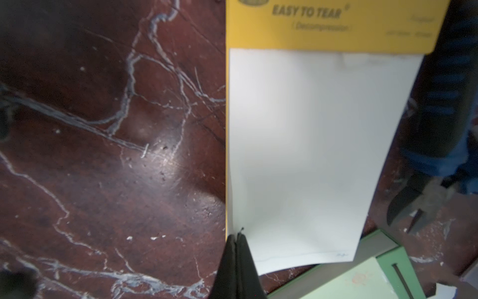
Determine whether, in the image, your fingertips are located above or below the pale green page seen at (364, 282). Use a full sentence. The fingertips appear above the pale green page seen at (364, 282) in the image.
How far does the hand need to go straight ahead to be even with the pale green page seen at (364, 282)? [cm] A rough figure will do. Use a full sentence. Along where the gripper points, the separation between its tips and the pale green page seen at (364, 282) is 1 cm.
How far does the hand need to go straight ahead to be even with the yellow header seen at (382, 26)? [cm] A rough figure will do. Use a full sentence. Along where the gripper points, the separation between its tips and the yellow header seen at (382, 26) is 2 cm.
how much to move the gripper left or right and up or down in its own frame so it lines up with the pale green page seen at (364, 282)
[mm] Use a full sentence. The sideways and vertical offset from the gripper's axis to the pale green page seen at (364, 282) is 101 mm right and 60 mm down.
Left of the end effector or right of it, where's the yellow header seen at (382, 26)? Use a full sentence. With respect to the fingers, the yellow header seen at (382, 26) is located on the right.
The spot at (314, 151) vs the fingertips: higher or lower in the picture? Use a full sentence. In the picture, the spot at (314, 151) appears higher than the fingertips.
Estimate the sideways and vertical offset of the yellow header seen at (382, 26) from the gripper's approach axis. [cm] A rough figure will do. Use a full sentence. To line the gripper up with the yellow header seen at (382, 26) in its own frame, it should move 6 cm right and 10 cm up.
